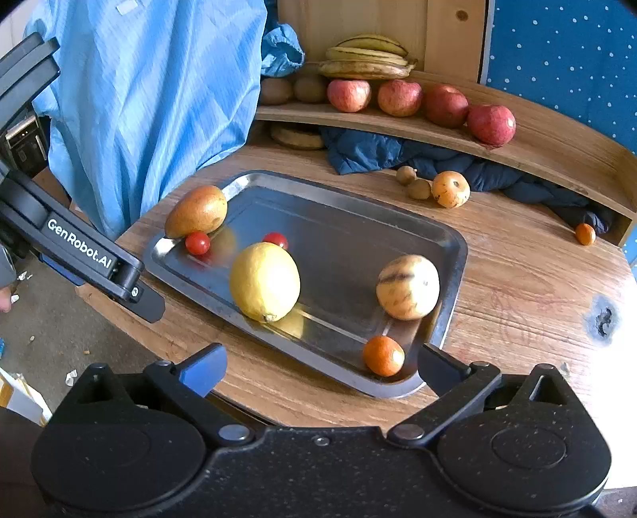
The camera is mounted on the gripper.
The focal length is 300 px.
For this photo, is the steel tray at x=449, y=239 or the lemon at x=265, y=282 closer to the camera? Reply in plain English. The lemon, by the look of it.
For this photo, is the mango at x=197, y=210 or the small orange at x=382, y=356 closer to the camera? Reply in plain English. The small orange, I think.
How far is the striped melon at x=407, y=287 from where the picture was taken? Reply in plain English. Roughly 8.4 inches from the viewpoint.
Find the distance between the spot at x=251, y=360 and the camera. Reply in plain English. That's 8.6 inches.
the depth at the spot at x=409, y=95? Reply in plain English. Around 13.8 inches.
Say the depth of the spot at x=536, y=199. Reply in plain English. The camera is 13.6 inches from the spot at x=536, y=199.
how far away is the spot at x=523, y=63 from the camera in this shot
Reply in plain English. The camera is 11.1 inches from the spot at x=523, y=63.
